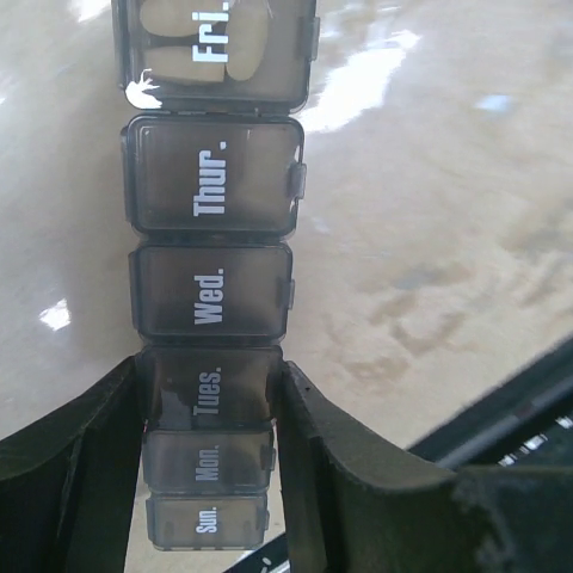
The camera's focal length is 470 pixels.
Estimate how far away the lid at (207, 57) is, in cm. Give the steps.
Real span ≈ 4.0 cm
Edges: (119, 57), (314, 57)
Apparent span = 314 - 119 = 195 px
Distance = focal length × real span / apparent span = 470 × 4.0 / 195 = 9.6 cm
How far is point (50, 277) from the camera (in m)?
0.14
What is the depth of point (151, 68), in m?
0.09
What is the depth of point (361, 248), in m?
0.16
